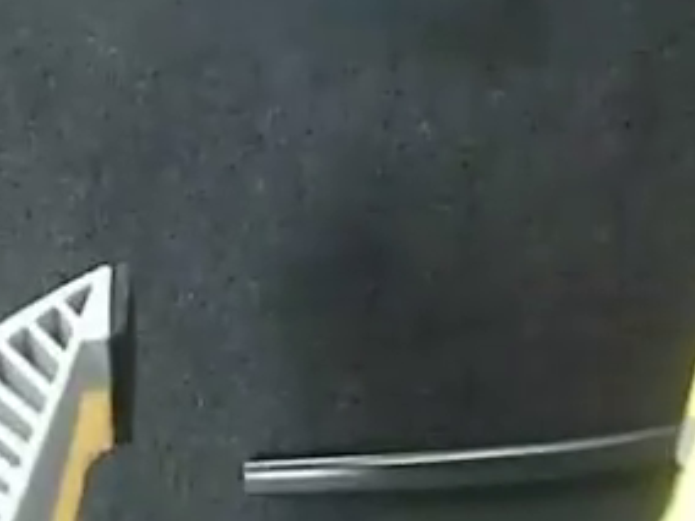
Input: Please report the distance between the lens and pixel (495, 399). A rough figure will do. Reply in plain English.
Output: Pixel (495, 399) lies at roughly 17 cm from the camera.
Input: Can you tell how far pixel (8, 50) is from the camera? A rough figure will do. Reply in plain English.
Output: From where the picture was taken, pixel (8, 50) is about 19 cm away.
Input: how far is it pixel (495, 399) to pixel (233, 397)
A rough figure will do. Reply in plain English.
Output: In the real scene, pixel (495, 399) and pixel (233, 397) are separated by 4 cm, point to point.
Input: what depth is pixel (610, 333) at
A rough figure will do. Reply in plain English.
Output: The z-distance from the camera to pixel (610, 333) is 17 cm.
